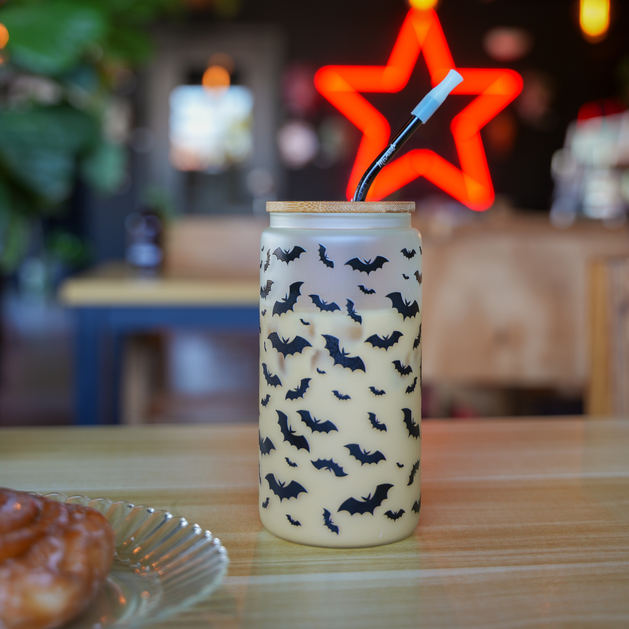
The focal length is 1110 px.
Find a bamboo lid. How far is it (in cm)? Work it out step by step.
Location: (341, 205)
Endpoints: (266, 205), (414, 207)
Size in the image = sqrt((414 - 266)**2 + (207 - 205)**2) = 148 px
Physical size ~ 6.5 cm
Distance = focal length * physical size / size in the image = 1110 * 6.5 / 148 = 48.8 cm
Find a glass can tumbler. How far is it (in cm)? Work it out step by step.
Location: (339, 372)
Endpoints: (339, 546), (342, 203)
Size in the image = sqrt((342 - 339)**2 + (546 - 203)**2) = 343 px
Physical size ~ 15.3 cm
Distance = focal length * physical size / size in the image = 1110 * 15.3 / 343 = 49.5 cm
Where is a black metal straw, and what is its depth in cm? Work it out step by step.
Location: (385, 158)
Endpoints: (352, 200), (416, 116)
Size in the image = sqrt((416 - 352)**2 + (200 - 116)**2) = 106 px
Physical size ~ 4.7 cm
Distance = focal length * physical size / size in the image = 1110 * 4.7 / 106 = 49.2 cm
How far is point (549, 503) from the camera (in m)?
0.534
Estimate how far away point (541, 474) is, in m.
0.564
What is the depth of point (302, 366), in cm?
49.3
